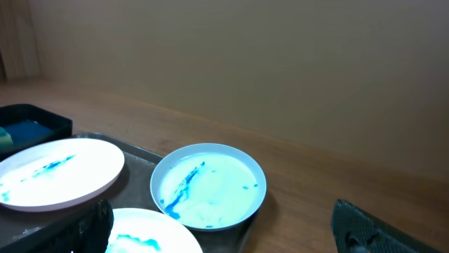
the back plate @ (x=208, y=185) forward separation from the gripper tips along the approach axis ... 0.23 metres
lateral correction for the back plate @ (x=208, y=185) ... left
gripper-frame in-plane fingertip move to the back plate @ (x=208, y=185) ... left 0.02 metres, then down 0.18 metres
